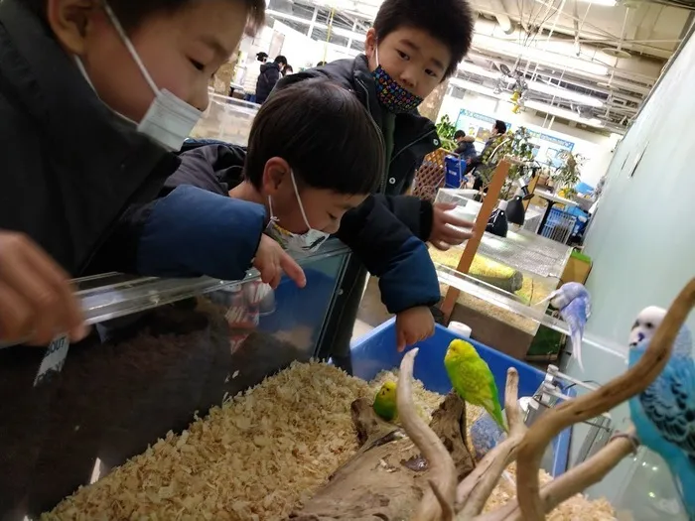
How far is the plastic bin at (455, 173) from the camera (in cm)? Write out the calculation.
Edge pixels: (455, 155), (454, 188)
Physical size ≈ 27.6 cm
Size in the image = sqrt((455 - 454)^2 + (188 - 155)^2) = 33 px
Focal length ≈ 540 px
Depth = focal length * physical size / size in the image = 540 * 27.6 / 33 = 451.6 cm
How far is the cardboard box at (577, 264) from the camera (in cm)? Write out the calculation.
Edge pixels: (575, 248), (560, 285)
Physical size ≈ 20.2 cm
Size in the image = sqrt((575 - 560)^2 + (285 - 248)^2) = 40 px
Depth = focal length * physical size / size in the image = 540 * 20.2 / 40 = 272.7 cm
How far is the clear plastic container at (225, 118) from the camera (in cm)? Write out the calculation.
Edge pixels: (194, 127), (247, 140)
Physical size ≈ 28.6 cm
Size in the image = sqrt((247 - 194)^2 + (140 - 127)^2) = 55 px
Depth = focal length * physical size / size in the image = 540 * 28.6 / 55 = 280.8 cm
